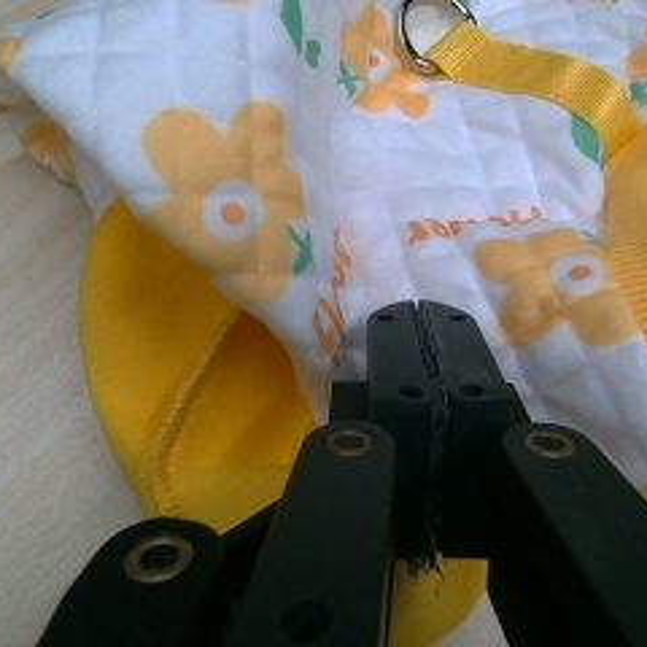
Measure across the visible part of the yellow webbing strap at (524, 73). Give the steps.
Physical size ≈ 5.2 cm
Endpoints: (447, 35), (638, 131)
Apparent size = sqrt((638 - 447)^2 + (131 - 35)^2) = 214 px
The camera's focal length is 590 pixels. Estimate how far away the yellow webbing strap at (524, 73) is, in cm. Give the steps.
Distance = focal length * physical size / apparent size = 590 * 5.2 / 214 = 14.3 cm
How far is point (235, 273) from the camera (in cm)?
8.3
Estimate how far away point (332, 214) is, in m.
0.105
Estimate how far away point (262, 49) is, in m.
0.091
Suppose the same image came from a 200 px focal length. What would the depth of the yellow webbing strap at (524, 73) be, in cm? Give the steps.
Distance = focal length * physical size / apparent size = 200 * 5.2 / 214 = 4.9 cm
